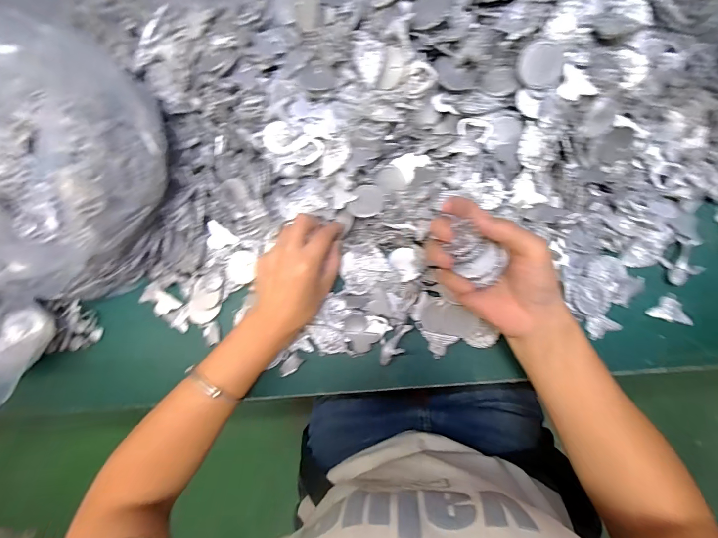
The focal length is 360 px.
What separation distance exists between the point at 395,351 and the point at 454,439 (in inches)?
6.35

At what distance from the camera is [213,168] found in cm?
41.7

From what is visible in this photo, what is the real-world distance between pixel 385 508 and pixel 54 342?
430 millimetres

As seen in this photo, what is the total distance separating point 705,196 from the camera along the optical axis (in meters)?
0.367

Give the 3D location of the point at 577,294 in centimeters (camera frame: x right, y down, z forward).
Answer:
(21.3, 2.5, 35.5)

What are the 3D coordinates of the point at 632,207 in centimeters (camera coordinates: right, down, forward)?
(27.3, -6.1, 36.4)

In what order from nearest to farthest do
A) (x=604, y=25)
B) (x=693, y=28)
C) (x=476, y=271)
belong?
(x=476, y=271) → (x=604, y=25) → (x=693, y=28)

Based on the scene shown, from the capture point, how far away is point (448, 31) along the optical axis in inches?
13.71

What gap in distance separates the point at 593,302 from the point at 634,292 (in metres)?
0.043

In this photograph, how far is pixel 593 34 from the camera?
0.330 meters

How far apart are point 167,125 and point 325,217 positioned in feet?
0.790

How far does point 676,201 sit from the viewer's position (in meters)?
0.365

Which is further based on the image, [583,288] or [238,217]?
[238,217]

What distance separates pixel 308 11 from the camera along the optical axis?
14.07 inches

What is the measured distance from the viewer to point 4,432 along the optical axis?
124.9 cm

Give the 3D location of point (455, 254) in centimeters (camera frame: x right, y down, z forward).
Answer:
(7.5, -1.1, 28.4)

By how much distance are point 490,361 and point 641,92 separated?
304 millimetres

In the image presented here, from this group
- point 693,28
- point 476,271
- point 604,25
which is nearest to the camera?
point 476,271

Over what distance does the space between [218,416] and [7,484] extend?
1.483 metres

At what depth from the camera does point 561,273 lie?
36.8 cm

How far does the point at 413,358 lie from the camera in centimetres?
39.0

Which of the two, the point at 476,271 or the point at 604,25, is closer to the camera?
the point at 476,271

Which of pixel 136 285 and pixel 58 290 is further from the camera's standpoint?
pixel 136 285
